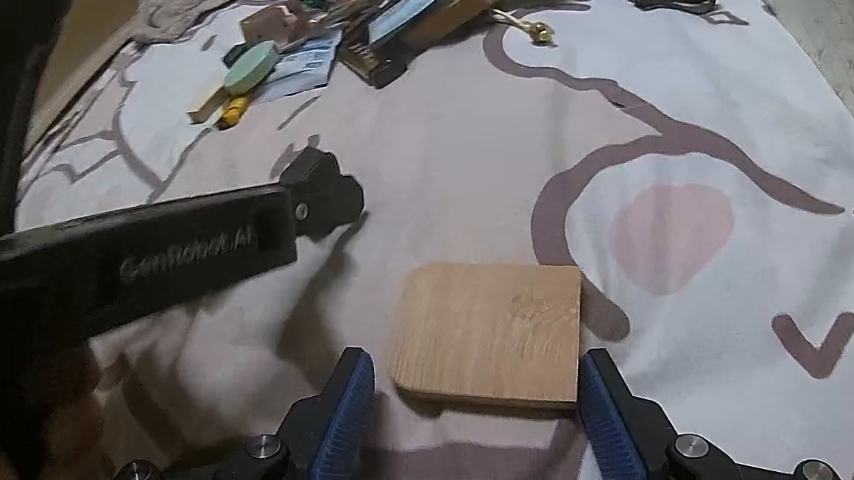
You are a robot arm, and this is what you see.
Would you say the wooden board located at <475, 333> is wider than 4 centimeters? Write 1 for yes and 0 for no.
=> 1
How far off is the wooden board located at <475, 333> from whoever took this picture?
=> 12.0 centimeters
